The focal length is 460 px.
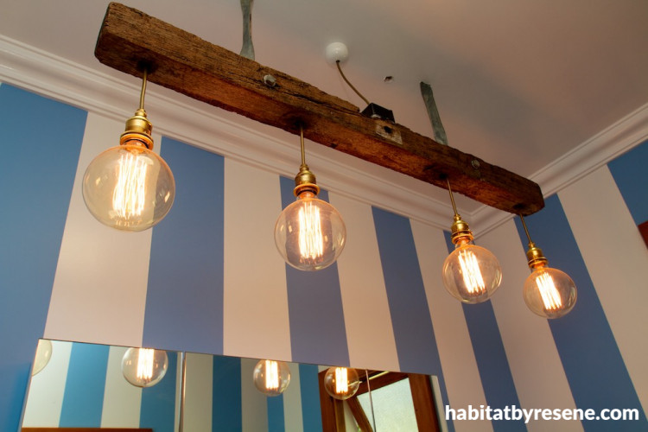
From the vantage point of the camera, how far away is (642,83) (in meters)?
2.05

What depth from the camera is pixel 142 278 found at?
162 cm

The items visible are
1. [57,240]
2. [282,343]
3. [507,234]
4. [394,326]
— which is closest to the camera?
[57,240]

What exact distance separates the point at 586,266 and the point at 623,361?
0.46 metres

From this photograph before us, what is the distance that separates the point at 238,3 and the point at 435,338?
1.74 metres

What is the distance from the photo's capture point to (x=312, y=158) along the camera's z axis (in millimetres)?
2287

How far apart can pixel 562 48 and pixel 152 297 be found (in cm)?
186

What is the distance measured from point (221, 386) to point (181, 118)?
1099 mm

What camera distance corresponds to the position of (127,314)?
1.53 m

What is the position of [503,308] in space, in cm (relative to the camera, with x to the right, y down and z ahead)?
(100, 52, 259)

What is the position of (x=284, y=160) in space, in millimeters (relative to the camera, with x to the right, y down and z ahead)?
(-190, -269, 2234)

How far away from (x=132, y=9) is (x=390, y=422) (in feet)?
5.74

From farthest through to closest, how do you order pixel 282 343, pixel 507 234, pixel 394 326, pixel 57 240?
pixel 507 234
pixel 394 326
pixel 282 343
pixel 57 240

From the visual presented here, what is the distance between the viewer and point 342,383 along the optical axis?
187cm

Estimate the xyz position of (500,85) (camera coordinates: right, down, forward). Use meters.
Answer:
(0.77, -0.57, 2.03)

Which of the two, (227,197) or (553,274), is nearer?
(553,274)

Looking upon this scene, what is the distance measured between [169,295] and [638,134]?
87.8 inches

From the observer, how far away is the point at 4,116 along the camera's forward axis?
1622 millimetres

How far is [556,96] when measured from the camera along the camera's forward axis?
82.7 inches

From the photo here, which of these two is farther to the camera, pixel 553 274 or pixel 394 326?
pixel 394 326

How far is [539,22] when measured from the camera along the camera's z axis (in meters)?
1.77

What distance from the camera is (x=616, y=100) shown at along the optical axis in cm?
213

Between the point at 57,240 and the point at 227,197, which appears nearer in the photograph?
the point at 57,240
